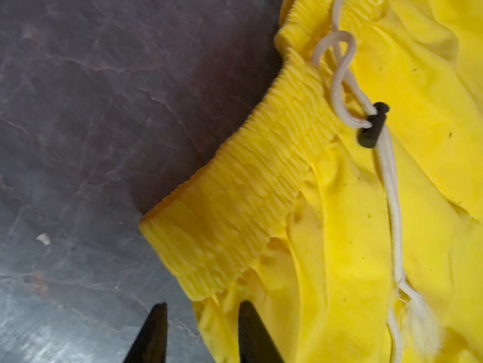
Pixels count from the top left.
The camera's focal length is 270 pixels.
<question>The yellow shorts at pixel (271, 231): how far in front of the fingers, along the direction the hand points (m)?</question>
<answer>0.038</answer>
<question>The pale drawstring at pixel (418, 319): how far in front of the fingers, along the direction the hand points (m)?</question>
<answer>0.060</answer>
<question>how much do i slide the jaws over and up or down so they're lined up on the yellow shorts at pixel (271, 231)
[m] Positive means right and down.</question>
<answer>(0.033, -0.004)</answer>
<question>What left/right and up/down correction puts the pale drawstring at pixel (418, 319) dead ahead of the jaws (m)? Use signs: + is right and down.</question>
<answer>(0.153, 0.089)</answer>
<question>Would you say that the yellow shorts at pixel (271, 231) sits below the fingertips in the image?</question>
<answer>no</answer>
